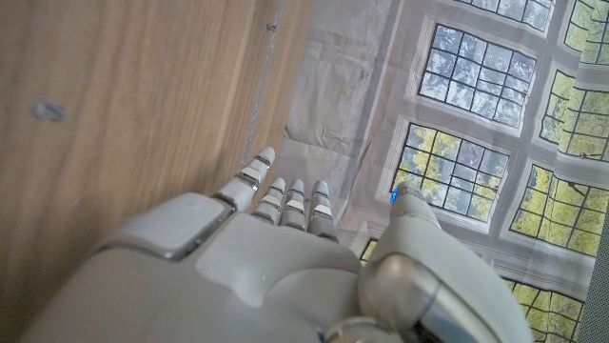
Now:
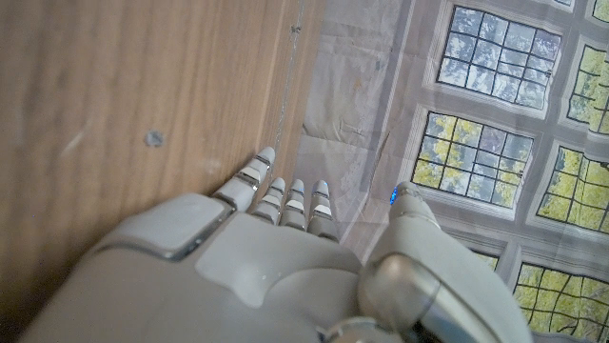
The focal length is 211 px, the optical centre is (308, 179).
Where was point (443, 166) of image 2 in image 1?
[422, 177]
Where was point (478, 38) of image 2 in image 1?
[458, 56]
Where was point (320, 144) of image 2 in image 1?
[302, 148]
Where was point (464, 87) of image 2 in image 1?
[444, 101]
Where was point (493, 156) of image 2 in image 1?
[470, 170]
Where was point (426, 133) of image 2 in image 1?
[407, 144]
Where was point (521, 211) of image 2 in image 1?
[496, 225]
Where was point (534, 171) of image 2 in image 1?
[508, 186]
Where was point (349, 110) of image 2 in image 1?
[333, 116]
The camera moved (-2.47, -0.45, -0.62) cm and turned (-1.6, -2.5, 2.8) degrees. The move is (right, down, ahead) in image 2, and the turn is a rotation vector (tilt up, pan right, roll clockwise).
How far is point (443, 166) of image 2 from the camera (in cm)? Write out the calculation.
In image 1: (422, 177)
Lens distortion: small
Without the rotation = (422, 177) rotated by (1.6, 2.5, -2.8) degrees = (434, 165)
Shift in x = 434 - 443 = -9 px, too small to triangulate
Depth by eye: about 51.0 cm
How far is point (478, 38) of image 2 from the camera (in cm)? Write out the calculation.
In image 1: (458, 56)
Lens distortion: small, but non-square pixels can throw off triangulation
Depth by eye: about 49.5 cm
